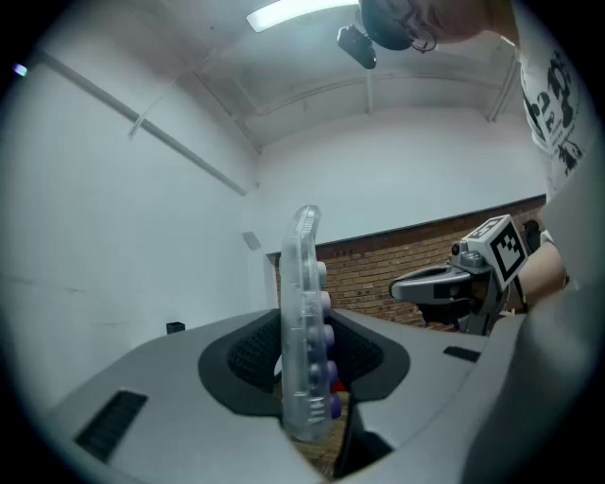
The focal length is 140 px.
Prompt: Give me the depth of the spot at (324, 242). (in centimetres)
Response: Approximately 142.0 centimetres.

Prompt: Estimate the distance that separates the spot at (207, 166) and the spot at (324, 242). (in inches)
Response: Approximately 54.6 inches.

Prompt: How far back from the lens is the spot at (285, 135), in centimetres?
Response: Approximately 194.0 centimetres.

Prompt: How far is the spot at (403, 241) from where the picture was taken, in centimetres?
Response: Approximately 132.3 centimetres.

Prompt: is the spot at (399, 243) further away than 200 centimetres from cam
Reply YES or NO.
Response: NO.

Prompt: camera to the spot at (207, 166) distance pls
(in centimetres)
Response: Approximately 113.9 centimetres.

